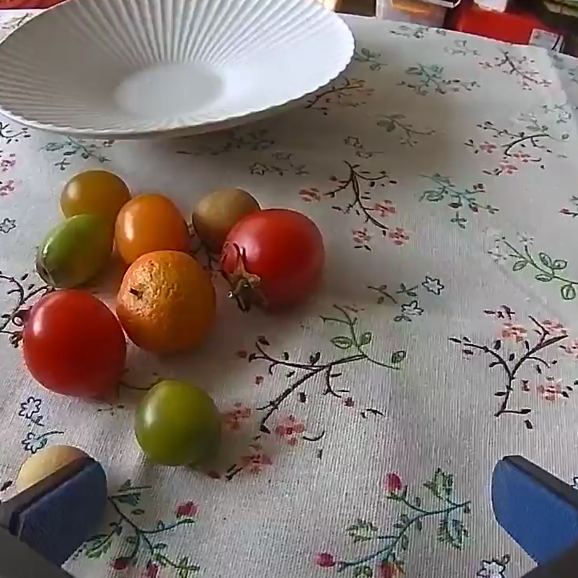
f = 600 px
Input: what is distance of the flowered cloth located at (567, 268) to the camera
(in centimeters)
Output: 25 cm
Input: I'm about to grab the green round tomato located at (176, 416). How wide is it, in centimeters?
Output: 3 cm
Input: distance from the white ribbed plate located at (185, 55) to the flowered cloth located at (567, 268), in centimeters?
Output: 26 cm
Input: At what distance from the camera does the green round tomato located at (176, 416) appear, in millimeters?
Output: 177 mm
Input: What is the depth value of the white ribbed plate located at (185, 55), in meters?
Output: 0.35 m
